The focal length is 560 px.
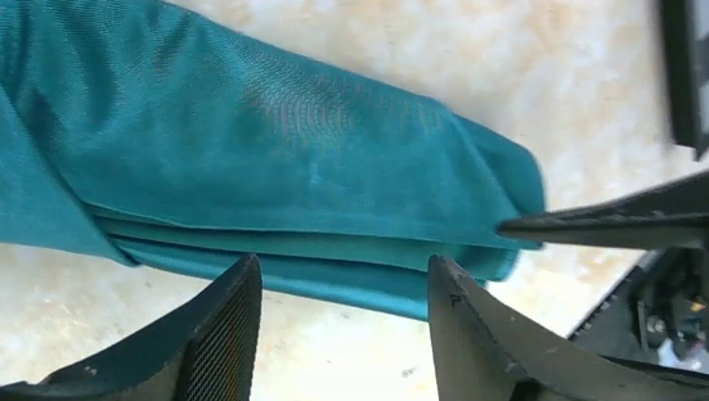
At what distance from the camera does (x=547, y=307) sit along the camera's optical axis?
1.186 feet

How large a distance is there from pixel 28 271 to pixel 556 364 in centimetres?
16.0

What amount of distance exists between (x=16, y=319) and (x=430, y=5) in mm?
204

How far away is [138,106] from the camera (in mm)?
170

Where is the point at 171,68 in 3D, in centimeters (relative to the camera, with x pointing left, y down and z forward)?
(5.7, -4.1, 17.3)

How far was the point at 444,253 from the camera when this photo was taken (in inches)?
10.17

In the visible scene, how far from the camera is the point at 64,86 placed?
15.5cm

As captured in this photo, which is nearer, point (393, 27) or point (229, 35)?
point (229, 35)

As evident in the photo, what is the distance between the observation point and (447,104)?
0.269 meters

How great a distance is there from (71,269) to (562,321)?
0.311 metres

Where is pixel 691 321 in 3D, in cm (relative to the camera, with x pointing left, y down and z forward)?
(-28.5, 10.3, 47.2)

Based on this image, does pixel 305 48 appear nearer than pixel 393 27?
Yes

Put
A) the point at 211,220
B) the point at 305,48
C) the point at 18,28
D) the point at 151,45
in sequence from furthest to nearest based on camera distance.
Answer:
the point at 305,48
the point at 211,220
the point at 151,45
the point at 18,28

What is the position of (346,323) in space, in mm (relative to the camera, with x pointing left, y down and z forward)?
(4, 57, 257)

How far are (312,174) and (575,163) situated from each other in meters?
0.201

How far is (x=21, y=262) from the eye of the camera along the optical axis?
169mm

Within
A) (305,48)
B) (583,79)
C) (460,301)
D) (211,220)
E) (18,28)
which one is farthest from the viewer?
(583,79)

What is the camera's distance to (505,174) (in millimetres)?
269

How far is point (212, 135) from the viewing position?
192mm

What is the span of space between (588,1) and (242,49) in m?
0.231

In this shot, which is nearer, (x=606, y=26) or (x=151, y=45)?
(x=151, y=45)

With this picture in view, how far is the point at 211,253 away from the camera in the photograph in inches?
7.80

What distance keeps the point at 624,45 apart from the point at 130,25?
0.313 meters
